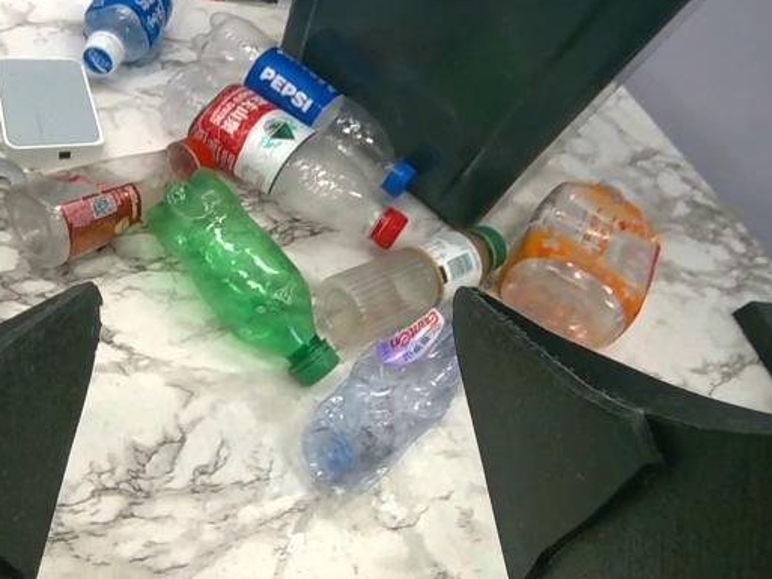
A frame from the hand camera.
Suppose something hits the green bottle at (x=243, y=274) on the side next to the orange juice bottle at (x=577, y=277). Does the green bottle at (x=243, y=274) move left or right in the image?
Left.
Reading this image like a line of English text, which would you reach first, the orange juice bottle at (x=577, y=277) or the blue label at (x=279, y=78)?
The blue label.
